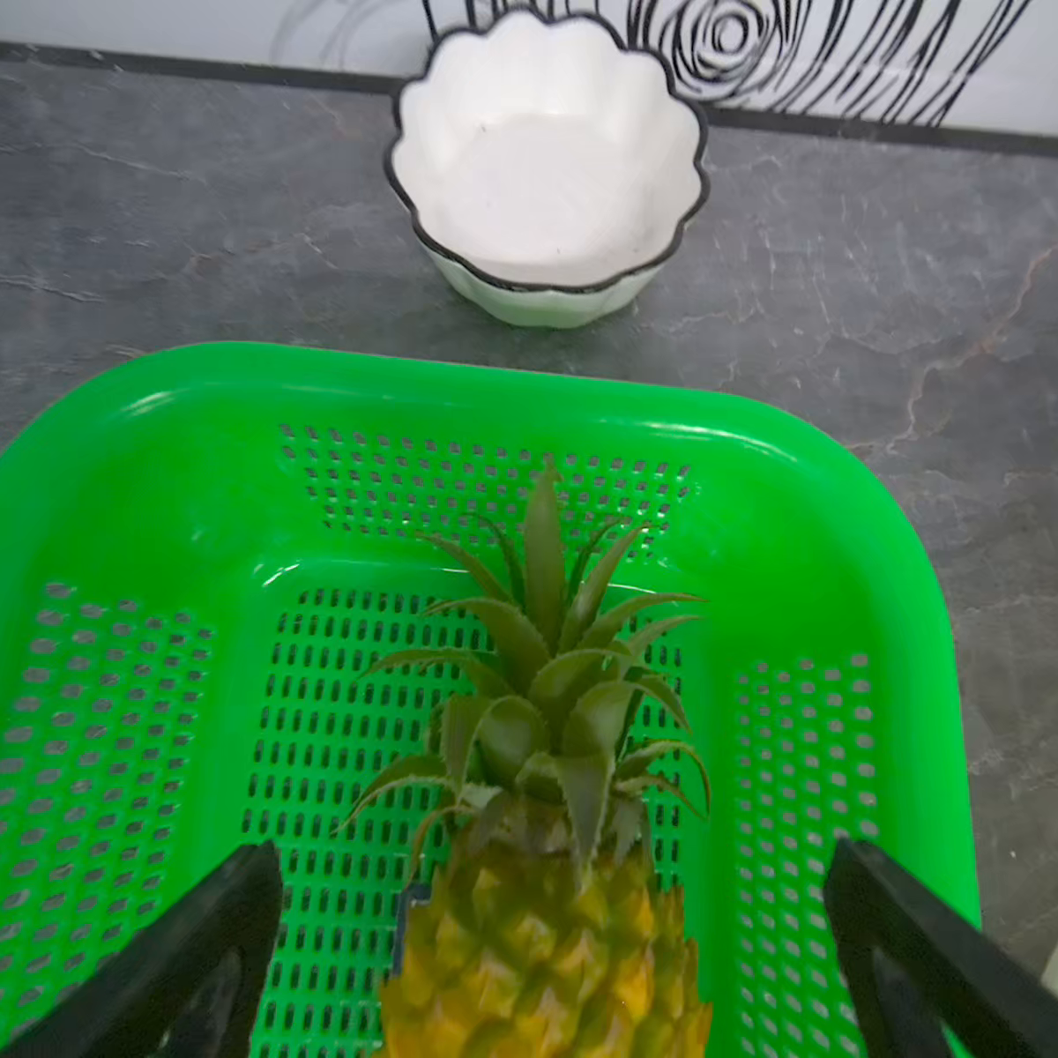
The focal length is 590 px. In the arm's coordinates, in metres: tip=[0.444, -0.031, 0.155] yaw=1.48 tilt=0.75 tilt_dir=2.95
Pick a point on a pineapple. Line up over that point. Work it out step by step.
Pineapple: pixel (548, 949)
Where the gripper would land: (531, 809)
Error right in the image ≈ 0.004 m
Error up in the image ≈ -0.029 m
Image right, in the arm's axes = (cos(yaw), sin(yaw)) = (cos(1.48), sin(1.48)) = (0.091, 0.996)
Image up, in the arm's axes = (-sin(yaw), cos(yaw)) = (-0.996, 0.091)
Move = error right × image right + error up × image up = 0.004 × (0.091, 0.996) + (-0.029) × (-0.996, 0.091) = (0.029, 0.001) m
Goal = tip + move = (0.444, -0.031) + (0.029, 0.001) = (0.473, -0.030) m
Distance to move = √(0.029² + 0.001²) = 0.029 m
Lined up already (within 0.02 m)? 0.029 ≥ 0.02, so no
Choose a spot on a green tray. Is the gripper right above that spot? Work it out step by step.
Green tray: pixel (183, 567)
Where the gripper would land: (531, 809)
Error right in the image ≈ -0.119 m
Error up in the image ≈ 0.069 m
Image right, in the arm's axes = (cos(yaw), sin(yaw)) = (cos(1.48), sin(1.48)) = (0.091, 0.996)
Image up, in the arm's axes = (-sin(yaw), cos(yaw)) = (-0.996, 0.091)
Move = error right × image right + error up × image up = -0.119 × (0.091, 0.996) + 0.069 × (-0.996, 0.091) = (-0.080, -0.112) m
Goal = tip + move = (0.444, -0.031) + (-0.080, -0.112) = (0.364, -0.143) m
Distance to move = √((-0.080)² + (-0.112)²) = 0.138 m
Lined up (within 0.02 m)? 0.138 ≥ 0.02, so no
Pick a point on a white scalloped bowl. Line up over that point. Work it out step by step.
White scalloped bowl: pixel (542, 156)
Where the gripper would land: (531, 809)
Error right in the image ≈ 0.007 m
Error up in the image ≈ 0.274 m
Image right, in the arm's axes = (cos(yaw), sin(yaw)) = (cos(1.48), sin(1.48)) = (0.091, 0.996)
Image up, in the arm's axes = (-sin(yaw), cos(yaw)) = (-0.996, 0.091)
Move = error right × image right + error up × image up = 0.007 × (0.091, 0.996) + 0.274 × (-0.996, 0.091) = (-0.272, 0.032) m
Goal = tip + move = (0.444, -0.031) + (-0.272, 0.032) = (0.172, 0.001) m
Distance to move = √((-0.272)² + 0.032²) = 0.274 m
Lined up already (within 0.02 m)? 0.274 ≥ 0.02, so no
